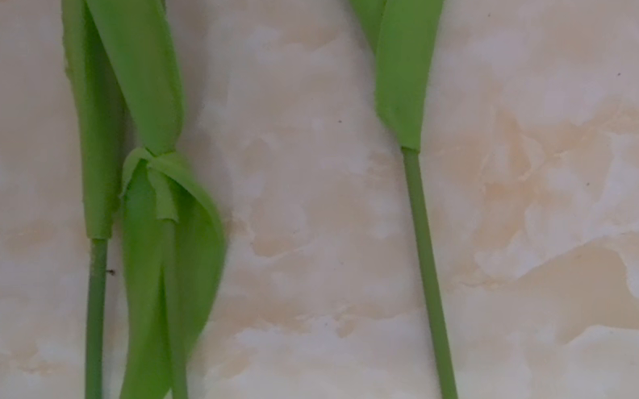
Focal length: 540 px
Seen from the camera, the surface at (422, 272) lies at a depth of 17.0 cm.
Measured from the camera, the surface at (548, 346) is 16.1 cm away.
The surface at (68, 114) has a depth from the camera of 21.0 cm.
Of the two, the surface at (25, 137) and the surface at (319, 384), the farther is the surface at (25, 137).
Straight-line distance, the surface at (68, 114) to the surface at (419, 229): 12.9 cm.
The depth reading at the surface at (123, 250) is 19.1 cm.
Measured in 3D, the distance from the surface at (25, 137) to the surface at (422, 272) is 14.5 cm.
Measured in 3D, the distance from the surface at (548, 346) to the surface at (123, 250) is 14.3 cm.
